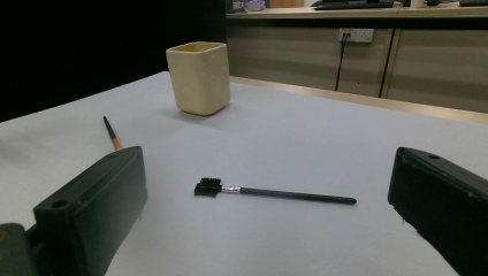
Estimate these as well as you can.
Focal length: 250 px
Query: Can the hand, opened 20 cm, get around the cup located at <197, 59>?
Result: yes
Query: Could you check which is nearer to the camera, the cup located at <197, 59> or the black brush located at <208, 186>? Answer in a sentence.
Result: When the cup located at <197, 59> and the black brush located at <208, 186> are compared by distance to the camera, the closer is the black brush.
